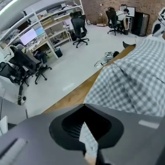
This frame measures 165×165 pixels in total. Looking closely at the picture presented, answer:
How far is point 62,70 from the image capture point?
4.810ft

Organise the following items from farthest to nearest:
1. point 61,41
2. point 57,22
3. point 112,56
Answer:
point 61,41 → point 57,22 → point 112,56

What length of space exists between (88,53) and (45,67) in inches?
49.91

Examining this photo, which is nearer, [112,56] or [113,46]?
[112,56]

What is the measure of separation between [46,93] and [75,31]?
1777 millimetres

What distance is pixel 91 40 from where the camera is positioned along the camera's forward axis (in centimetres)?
187.7

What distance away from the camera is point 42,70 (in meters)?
1.501

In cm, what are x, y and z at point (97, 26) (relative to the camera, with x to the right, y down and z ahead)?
(84.8, -304.6, 256.6)

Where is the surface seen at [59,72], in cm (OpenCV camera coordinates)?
(-56.8, -24.9, 146.4)

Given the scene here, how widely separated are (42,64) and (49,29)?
7.341 feet

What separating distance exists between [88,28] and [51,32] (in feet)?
6.690

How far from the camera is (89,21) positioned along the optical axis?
2.828m

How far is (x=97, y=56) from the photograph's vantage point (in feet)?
4.695

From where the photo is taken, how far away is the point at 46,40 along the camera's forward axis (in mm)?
1267

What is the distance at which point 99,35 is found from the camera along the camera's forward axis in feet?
6.463

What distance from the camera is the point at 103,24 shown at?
2335 millimetres
